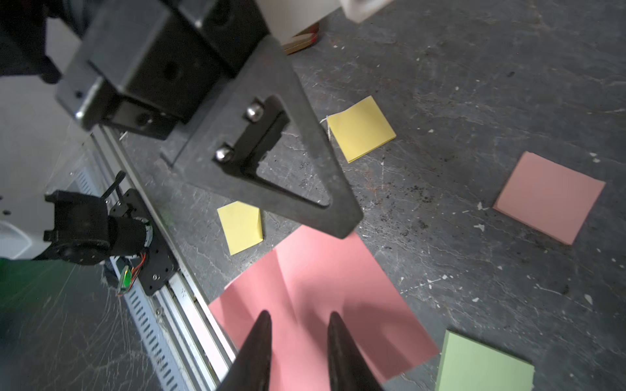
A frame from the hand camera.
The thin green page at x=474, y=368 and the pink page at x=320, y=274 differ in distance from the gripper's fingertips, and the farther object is the thin green page.
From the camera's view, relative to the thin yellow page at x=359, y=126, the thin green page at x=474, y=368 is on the right.
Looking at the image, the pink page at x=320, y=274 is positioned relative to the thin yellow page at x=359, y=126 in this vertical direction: down.
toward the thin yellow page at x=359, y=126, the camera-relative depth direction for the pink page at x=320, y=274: farther
